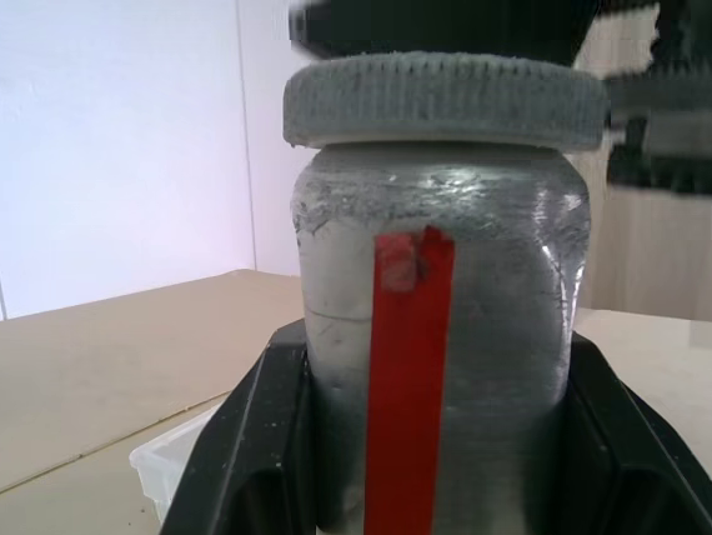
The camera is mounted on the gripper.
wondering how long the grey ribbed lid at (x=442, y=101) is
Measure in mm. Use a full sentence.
The longest measurement of the grey ribbed lid at (x=442, y=101) is around 42 millimetres.
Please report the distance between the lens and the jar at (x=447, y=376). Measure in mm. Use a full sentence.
The distance between the lens and the jar at (x=447, y=376) is 62 millimetres.
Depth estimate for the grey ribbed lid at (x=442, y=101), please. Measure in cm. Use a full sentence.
From where the picture was taken, the grey ribbed lid at (x=442, y=101) is about 5.7 centimetres away.
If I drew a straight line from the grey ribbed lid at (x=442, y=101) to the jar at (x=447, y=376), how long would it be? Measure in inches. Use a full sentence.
As the crow flies, the grey ribbed lid at (x=442, y=101) to the jar at (x=447, y=376) is 1.3 inches.
